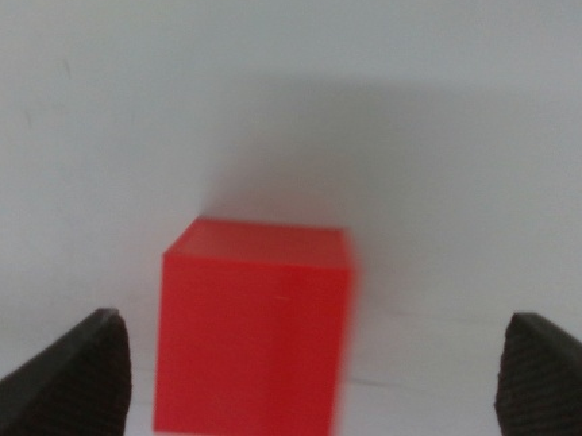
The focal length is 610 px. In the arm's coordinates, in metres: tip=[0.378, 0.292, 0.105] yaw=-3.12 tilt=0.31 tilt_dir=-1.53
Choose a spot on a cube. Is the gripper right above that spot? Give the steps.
Cube: pixel (253, 342)
Spot straight below the gripper: (304, 315)
Gap right in the image ≈ -0.013 m
Gap up in the image ≈ -0.007 m
Image right, in the arm's axes = (cos(yaw), sin(yaw)) = (cos(-3.12), sin(-3.12)) = (-1.000, -0.022)
Image up, in the arm's axes = (-sin(yaw), cos(yaw)) = (0.022, -1.000)
Move = gap right × image right + gap up × image up = -0.013 × (-1.000, -0.022) + (-0.007) × (0.022, -1.000) = (0.013, 0.007) m
Target = tip + move = (0.378, 0.292) + (0.013, 0.007) = (0.391, 0.299) m
Length of the move = √(0.013² + 0.007²) = 0.015 m
Lined up (within 0.02 m)? 0.015 < 0.02, so yes
